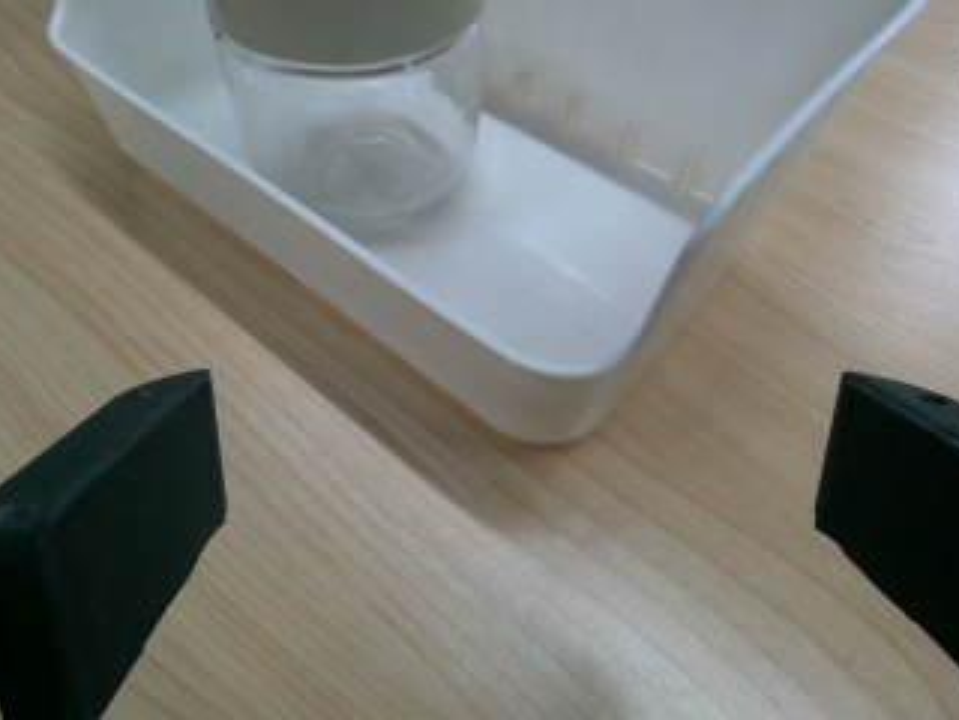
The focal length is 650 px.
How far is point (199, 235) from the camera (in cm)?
23.2
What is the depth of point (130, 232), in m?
0.231
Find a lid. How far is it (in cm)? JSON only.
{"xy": [319, 34], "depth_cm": 15.8}
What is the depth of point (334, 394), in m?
0.195
